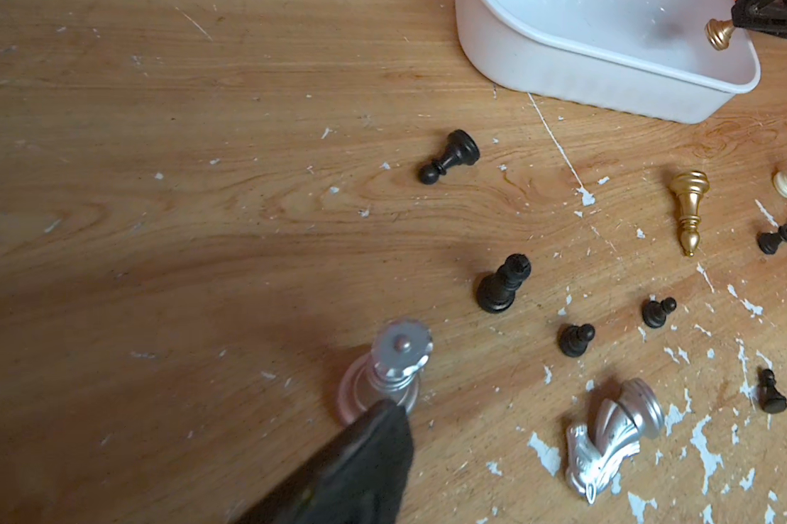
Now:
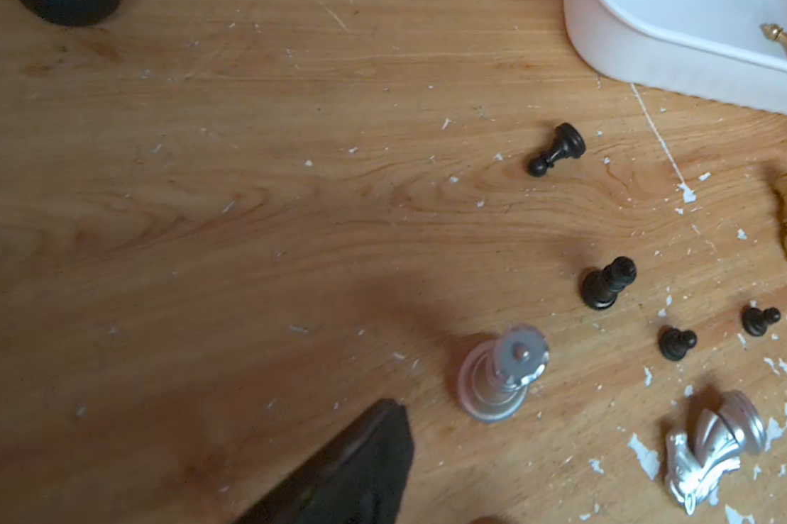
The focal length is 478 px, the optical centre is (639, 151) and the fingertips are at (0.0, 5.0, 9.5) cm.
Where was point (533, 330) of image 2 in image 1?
[416, 323]
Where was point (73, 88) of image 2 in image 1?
out of view
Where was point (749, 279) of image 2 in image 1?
[649, 274]
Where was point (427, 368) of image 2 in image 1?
[302, 385]
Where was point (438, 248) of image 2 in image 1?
[317, 260]
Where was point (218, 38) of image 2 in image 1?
[42, 43]
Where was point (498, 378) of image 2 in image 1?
[379, 375]
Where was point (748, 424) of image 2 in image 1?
[646, 408]
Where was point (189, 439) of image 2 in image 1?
out of view
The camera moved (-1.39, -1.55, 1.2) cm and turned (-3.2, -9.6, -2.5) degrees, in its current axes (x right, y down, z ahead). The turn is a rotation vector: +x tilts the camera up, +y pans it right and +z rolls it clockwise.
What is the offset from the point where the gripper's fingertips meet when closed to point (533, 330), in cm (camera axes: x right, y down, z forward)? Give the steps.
Match in image 1: (416, 323)
Lens distortion: small
Without the rotation = (416, 323) rotated by (3.2, 9.6, 2.5) degrees = (504, 277)
Parallax in y = 277 - 330 = -53 px
Pixels from centre = 277 - 151 = 126 px
Depth = (focal length × move down - pixels from centre × move ahead) / parallax = (478 × (-1.55) - 126 × 1.2) / (-53) = (-740.9 - 151.2) / (-53) = -892.1 / (-53) = 16.8 cm
Right of the camera ≈ -3.7 cm
Down from the camera ≈ 5.9 cm
Offset = (right, down, depth) - fingertips = (-3.7, 5.9, 16.8) - (0.0, 5.0, 9.5) = (-3.7, 0.9, 7.3) cm
Between the fingers? no
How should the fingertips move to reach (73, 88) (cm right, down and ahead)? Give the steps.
Match in image 1: out of view, so can't triangulate
Depth ≈ 19.7 cm
Right of the camera ≈ -23.4 cm
Down from the camera ≈ -2.4 cm
Offset = (right, down, depth) - fingertips = (-23.4, -2.4, 19.7) - (0.0, 5.0, 9.5) = (-23.4, -7.4, 10.2) cm
Between the fingers? no
